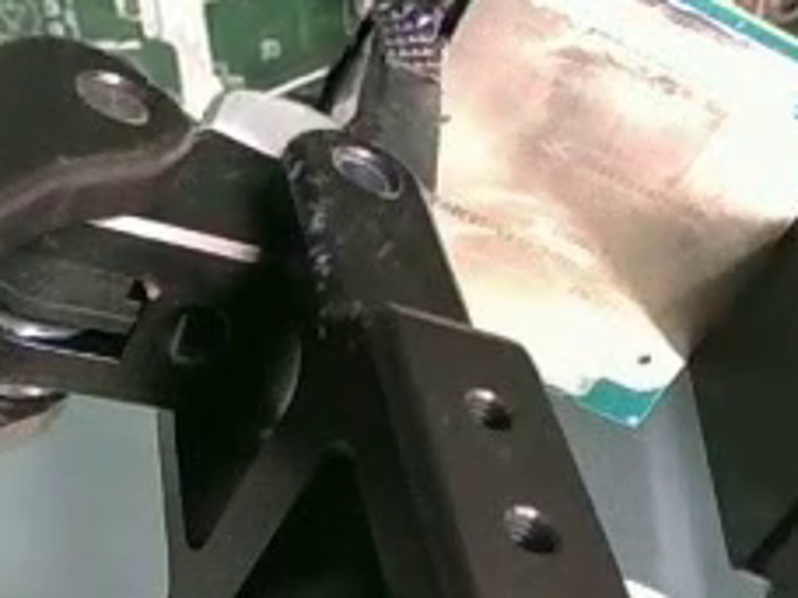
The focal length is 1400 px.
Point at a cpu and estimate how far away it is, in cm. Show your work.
Location: (656, 152)
Opposite edges: (437, 84), (751, 255)
Span in pixels = √((751 − 437)² + (255 − 84)²) = 358 px
Actual span ≈ 3.7 cm
Distance from the camera = focal length × actual span / span in pixels = 1400 × 3.7 / 358 = 14.5 cm
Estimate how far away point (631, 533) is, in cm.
27.2
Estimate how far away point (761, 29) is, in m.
0.139
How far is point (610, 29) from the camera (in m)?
0.134
